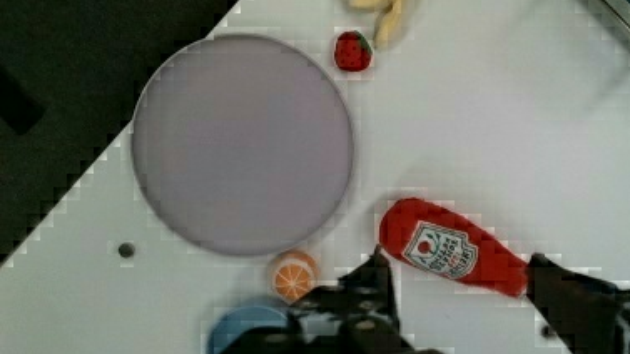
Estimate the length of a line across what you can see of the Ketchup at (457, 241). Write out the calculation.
Real size ≈ 6.4 cm
Edges: (444, 276), (467, 219)
Apparent size = √((467 - 444)² + (276 - 219)²) = 61 px
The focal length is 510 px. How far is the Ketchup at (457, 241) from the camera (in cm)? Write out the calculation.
Distance = focal length · real size / apparent size = 510 · 6.4 / 61 = 53.5 cm
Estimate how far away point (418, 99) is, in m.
0.57
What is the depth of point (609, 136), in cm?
58.1
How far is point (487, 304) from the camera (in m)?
0.58
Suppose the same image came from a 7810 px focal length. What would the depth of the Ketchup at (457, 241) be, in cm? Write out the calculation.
Distance = focal length · real size / apparent size = 7810 · 6.4 / 61 = 819.4 cm
